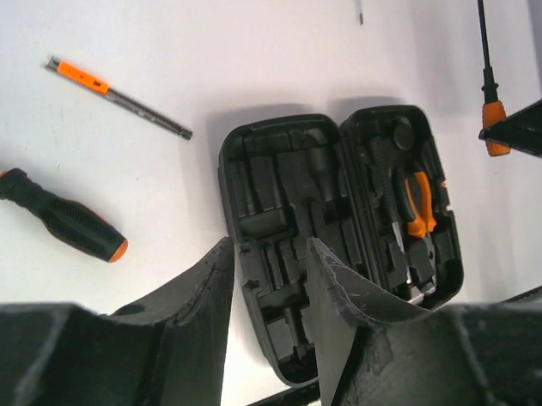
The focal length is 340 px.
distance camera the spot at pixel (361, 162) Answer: Approximately 37 centimeters
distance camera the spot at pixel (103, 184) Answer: Approximately 28 centimeters
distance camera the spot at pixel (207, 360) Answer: Approximately 9 centimeters
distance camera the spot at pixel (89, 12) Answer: Approximately 28 centimeters
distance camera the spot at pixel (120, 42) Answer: Approximately 29 centimeters
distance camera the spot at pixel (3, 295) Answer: Approximately 24 centimeters
